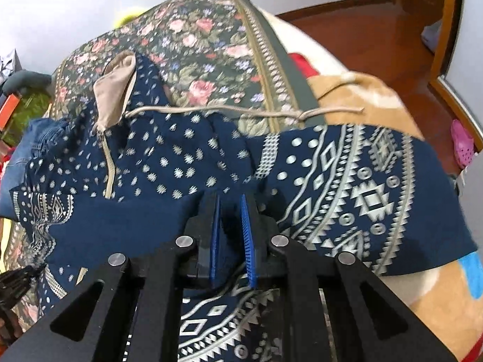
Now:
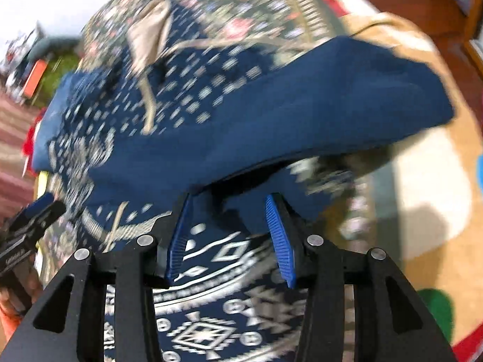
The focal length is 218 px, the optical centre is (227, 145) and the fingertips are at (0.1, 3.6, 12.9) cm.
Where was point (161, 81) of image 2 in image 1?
[122, 145]
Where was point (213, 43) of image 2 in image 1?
[173, 110]
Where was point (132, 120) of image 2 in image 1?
[94, 181]
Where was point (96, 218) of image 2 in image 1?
[58, 278]
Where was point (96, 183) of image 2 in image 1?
[58, 242]
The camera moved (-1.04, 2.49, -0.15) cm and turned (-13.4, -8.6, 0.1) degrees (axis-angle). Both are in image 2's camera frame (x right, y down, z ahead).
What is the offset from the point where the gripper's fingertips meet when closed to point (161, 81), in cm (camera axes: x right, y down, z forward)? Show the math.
In image 1: (122, 145)
Lens distortion: too large to triangulate
Depth by eye ≈ 29.3 cm
Right of the camera ≈ -9.4 cm
Down from the camera ≈ -9.2 cm
Offset = (right, down, depth) − fingertips = (-9.4, -9.2, 29.3) − (0.1, 3.6, 12.9) = (-9.5, -12.8, 16.4) cm
Between the fingers? no
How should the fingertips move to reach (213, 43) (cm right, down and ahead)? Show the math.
In image 1: (173, 110)
Lens distortion: too large to triangulate
Depth by eye ≈ 25.8 cm
Right of the camera ≈ -1.8 cm
Down from the camera ≈ -13.2 cm
Offset = (right, down, depth) − fingertips = (-1.8, -13.2, 25.8) − (0.1, 3.6, 12.9) = (-1.9, -16.8, 12.9) cm
Between the fingers? no
